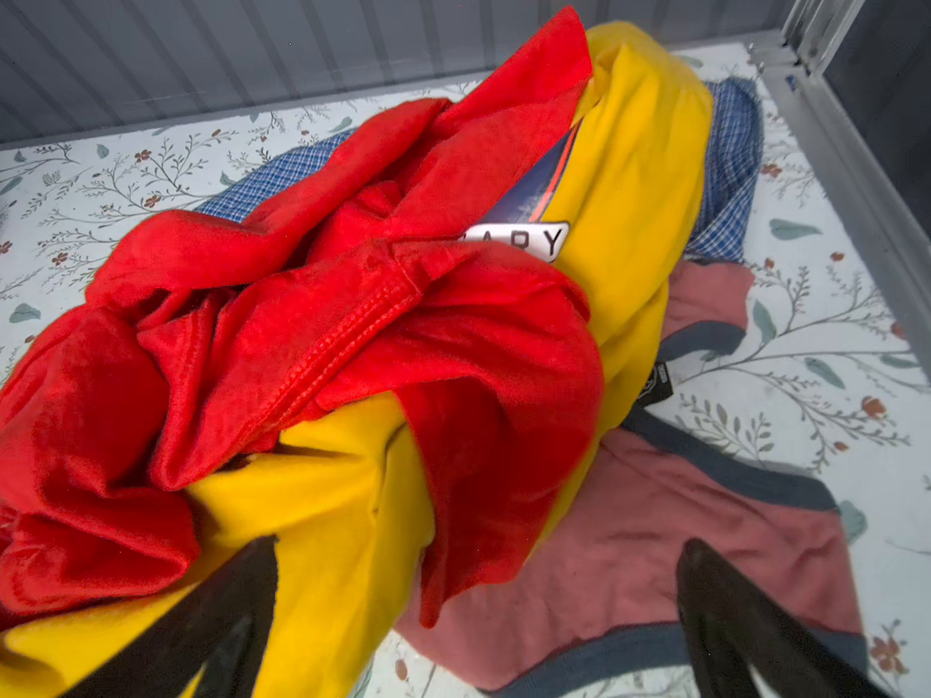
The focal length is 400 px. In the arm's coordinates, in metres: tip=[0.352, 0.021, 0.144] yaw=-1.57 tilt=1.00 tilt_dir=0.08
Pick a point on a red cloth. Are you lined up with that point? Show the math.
Red cloth: at (297, 328)
Spot straight below the gripper: (498, 569)
Error right in the picture ≈ -0.076 m
Error up in the picture ≈ 0.081 m
Picture right, in the arm's axes = (cos(yaw), sin(yaw)) = (cos(-1.57), sin(-1.57)) = (0.001, -1.000)
Picture up, in the arm's axes = (-sin(yaw), cos(yaw)) = (1.000, 0.001)
Move = error right · picture right + error up · picture up = -0.076 · (0.001, -1.000) + 0.081 · (1.000, 0.001) = (0.081, 0.076) m
Target = tip + move = (0.352, 0.021) + (0.081, 0.076) = (0.433, 0.097) m
Length of the move = √(0.081² + 0.076²) = 0.111 m
Lined up (within 0.02 m)? 0.111 ≥ 0.02, so no
